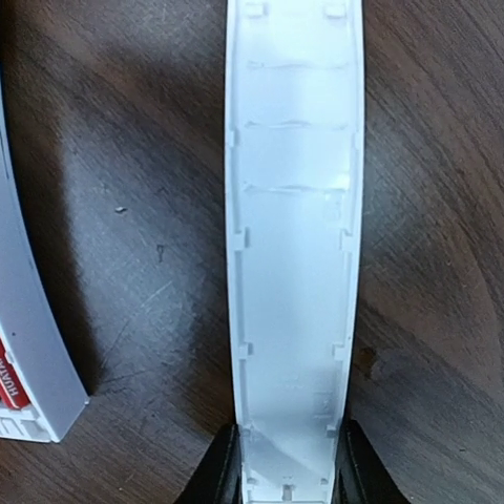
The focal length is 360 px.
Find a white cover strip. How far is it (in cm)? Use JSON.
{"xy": [294, 60], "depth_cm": 6.9}
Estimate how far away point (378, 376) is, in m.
0.089
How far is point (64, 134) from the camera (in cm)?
7.3
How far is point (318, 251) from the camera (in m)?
0.078
